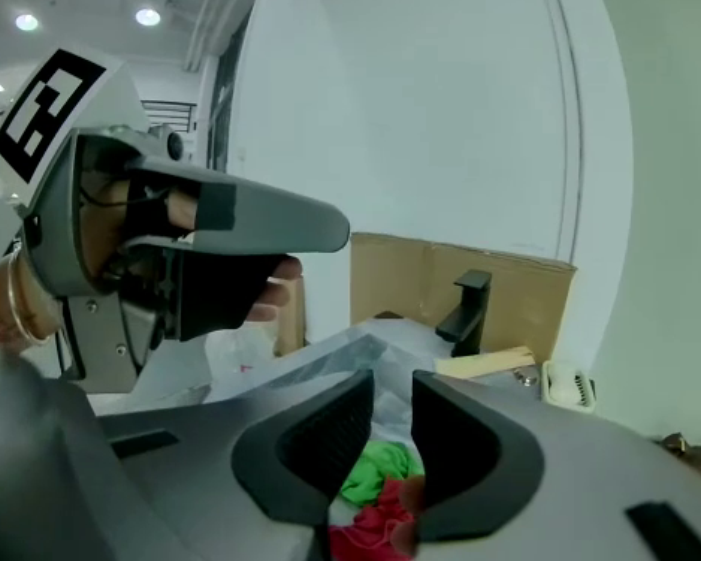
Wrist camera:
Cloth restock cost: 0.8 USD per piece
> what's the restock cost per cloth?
It's 0.8 USD per piece.
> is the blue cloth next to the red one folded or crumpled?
The cloth next to the red one is green, not blue, and it's crumpled.
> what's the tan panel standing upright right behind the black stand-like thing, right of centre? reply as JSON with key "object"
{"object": "cardboard"}
> camera to the point located at (x=362, y=353) distance pls
20 inches
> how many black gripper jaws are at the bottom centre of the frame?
two jaws
